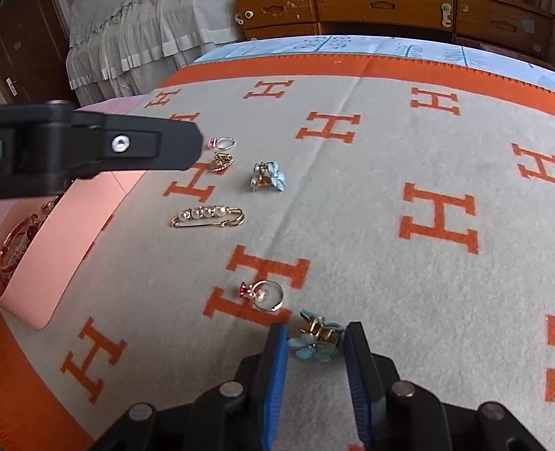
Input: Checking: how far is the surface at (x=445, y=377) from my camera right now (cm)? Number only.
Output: 10.0
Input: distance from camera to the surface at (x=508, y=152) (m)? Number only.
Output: 0.176
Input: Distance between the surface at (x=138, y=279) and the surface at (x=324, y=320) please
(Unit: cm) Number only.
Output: 12.0
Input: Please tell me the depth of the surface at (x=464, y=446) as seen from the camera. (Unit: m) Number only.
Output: 0.049
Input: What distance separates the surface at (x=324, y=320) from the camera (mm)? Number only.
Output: 129
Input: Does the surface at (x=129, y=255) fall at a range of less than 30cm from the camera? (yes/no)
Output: yes
